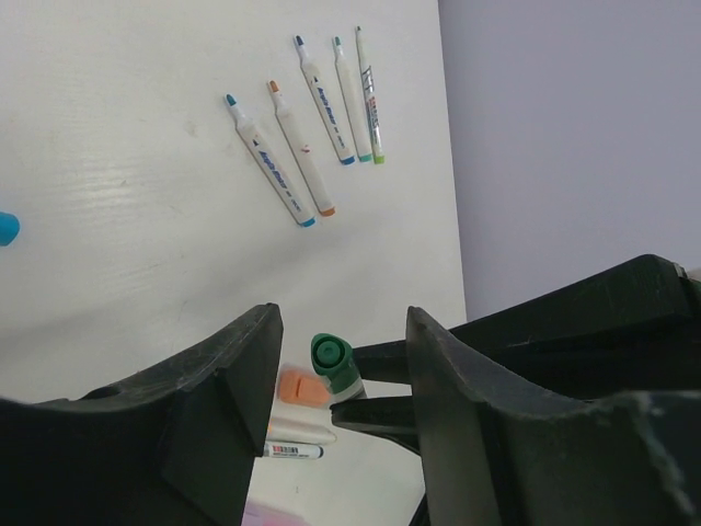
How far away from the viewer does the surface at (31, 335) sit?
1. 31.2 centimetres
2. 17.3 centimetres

2

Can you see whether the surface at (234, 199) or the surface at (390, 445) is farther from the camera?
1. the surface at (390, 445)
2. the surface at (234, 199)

1

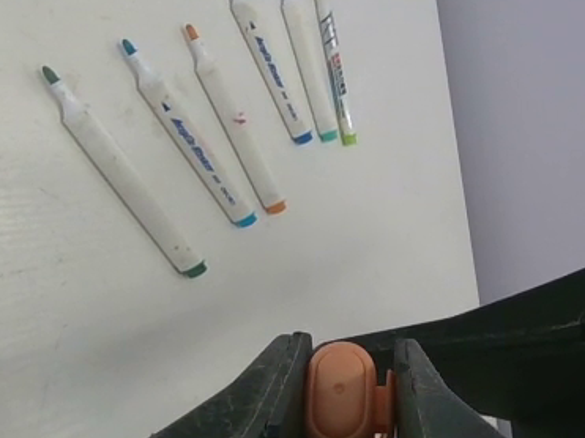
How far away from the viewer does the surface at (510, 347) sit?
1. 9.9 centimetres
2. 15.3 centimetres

2

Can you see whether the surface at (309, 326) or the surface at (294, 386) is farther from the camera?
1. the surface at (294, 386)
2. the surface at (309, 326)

2

